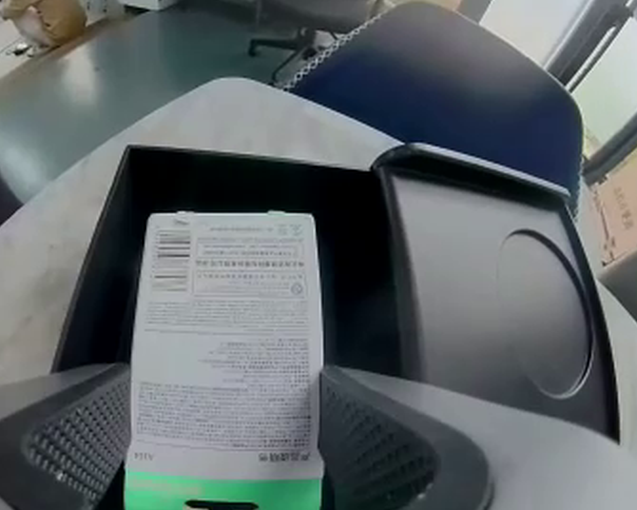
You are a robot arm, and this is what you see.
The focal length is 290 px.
* **point column 461, row 235–the open black container at column 381, row 288 distance (cm):** 4.5
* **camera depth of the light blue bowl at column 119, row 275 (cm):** not in frame
